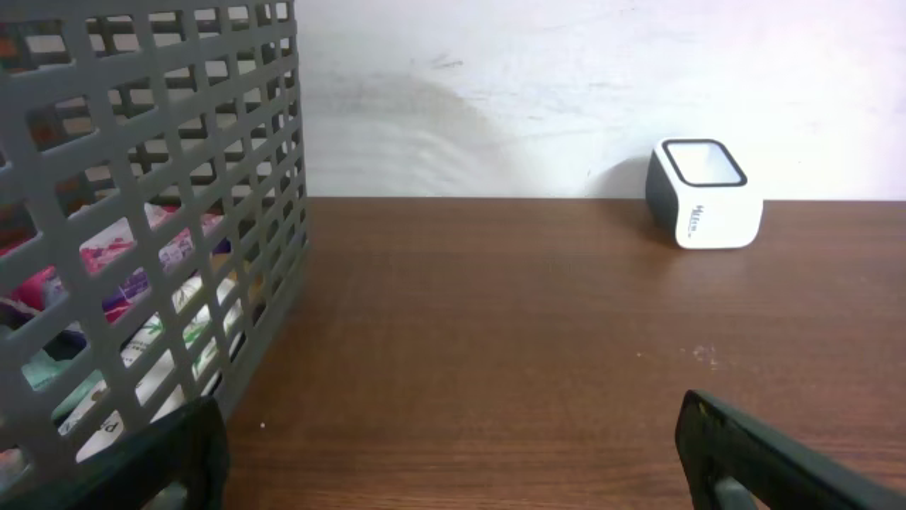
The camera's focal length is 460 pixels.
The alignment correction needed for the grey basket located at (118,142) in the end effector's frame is 0.122 m left and 0.036 m up.
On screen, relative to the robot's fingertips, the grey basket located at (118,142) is higher.
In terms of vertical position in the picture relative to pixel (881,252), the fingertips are further down.
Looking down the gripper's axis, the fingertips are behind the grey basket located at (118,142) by 0.096 m.
